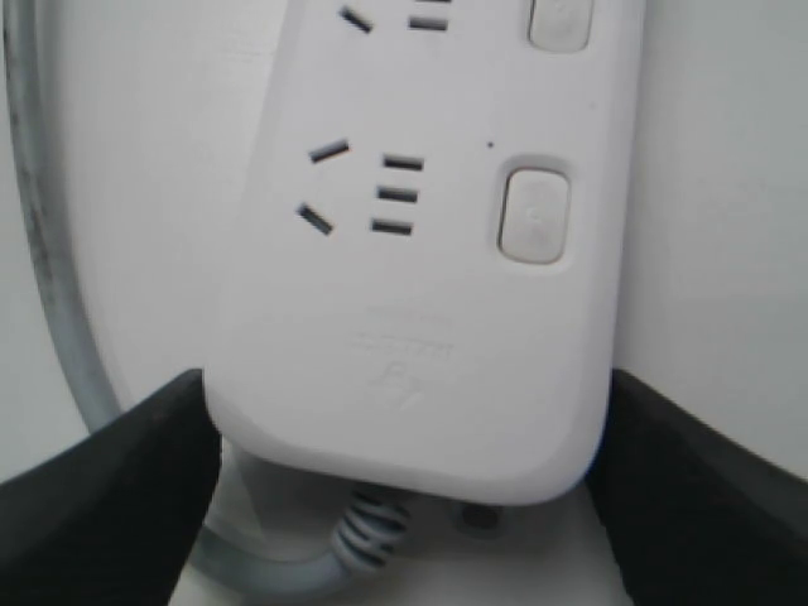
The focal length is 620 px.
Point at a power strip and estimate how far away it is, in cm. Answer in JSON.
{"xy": [417, 327], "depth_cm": 9.7}
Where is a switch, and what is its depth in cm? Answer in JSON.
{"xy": [537, 196], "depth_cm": 10.2}
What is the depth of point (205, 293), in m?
0.14
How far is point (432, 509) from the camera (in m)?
0.13
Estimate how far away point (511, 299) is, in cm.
9.7
